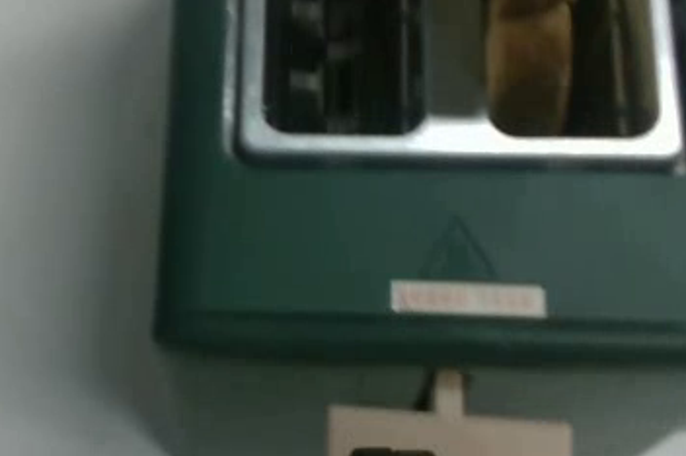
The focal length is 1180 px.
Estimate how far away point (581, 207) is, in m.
0.242
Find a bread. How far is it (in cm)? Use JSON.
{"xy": [531, 49], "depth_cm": 25.7}
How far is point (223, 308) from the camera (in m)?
0.243
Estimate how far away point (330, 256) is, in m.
0.242
